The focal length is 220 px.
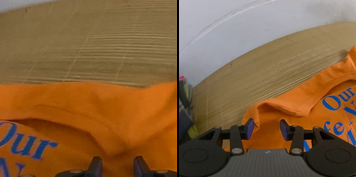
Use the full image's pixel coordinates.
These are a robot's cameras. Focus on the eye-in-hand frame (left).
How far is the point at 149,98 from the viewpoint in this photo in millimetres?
173

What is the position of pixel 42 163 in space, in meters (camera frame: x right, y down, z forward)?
(-0.036, 0.056, 0.161)

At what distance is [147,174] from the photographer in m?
0.10

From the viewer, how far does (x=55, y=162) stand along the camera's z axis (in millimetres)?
159

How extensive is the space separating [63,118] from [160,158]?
0.08m

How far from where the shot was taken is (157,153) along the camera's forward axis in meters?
0.14

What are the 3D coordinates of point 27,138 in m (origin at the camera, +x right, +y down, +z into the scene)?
(-0.053, 0.042, 0.184)

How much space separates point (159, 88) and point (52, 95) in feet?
0.32

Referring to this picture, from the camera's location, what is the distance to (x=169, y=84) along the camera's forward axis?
175mm

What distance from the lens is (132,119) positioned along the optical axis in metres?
0.17

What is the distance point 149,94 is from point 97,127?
49 mm

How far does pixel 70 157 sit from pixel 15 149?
0.179 feet

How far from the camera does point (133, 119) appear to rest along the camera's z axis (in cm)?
16.6

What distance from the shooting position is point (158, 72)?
200 mm

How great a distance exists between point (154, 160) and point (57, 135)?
8.1cm

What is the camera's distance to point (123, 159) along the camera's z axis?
0.491 ft

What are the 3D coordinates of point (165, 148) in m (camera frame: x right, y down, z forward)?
(0.054, 0.041, 0.146)

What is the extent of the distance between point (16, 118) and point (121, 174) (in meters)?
0.11
